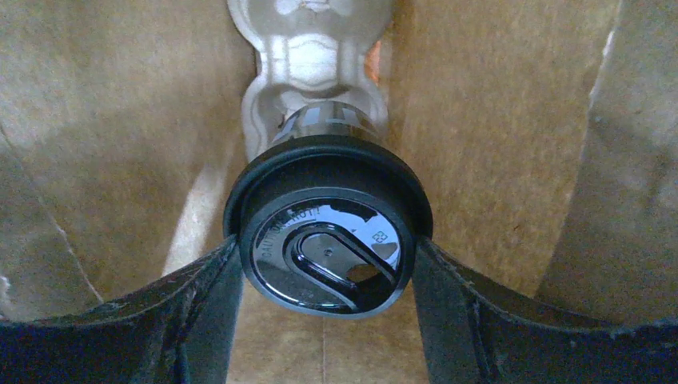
- what depth is the spot at [471, 315] at
In cm, please.
- The spot at [471, 315] sits about 8 cm away.
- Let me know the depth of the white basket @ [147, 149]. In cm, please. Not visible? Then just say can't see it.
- can't see it
- Locate a pale moulded cup tray and estimate the distance from the camera (cm). Not visible? Then just say can't see it.
- [309, 48], 22 cm
- Depth estimate for the takeout coffee @ [328, 228], please. In cm, please. Not visible? Then just say can't see it.
- Approximately 13 cm.
- Which is closest to the camera between the spot at [508, 320] and the spot at [371, 60]?
- The spot at [508, 320] is the nearer one.
